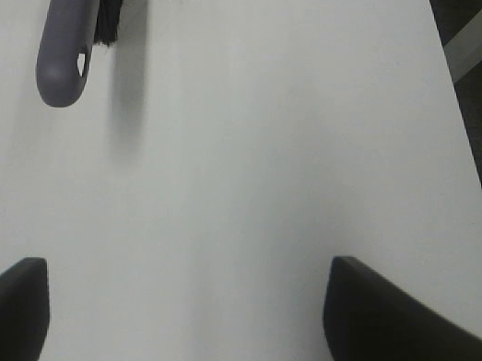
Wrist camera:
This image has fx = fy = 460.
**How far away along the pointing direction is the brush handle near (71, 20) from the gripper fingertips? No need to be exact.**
0.19 m in the pointing direction.

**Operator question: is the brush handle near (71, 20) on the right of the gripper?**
No.

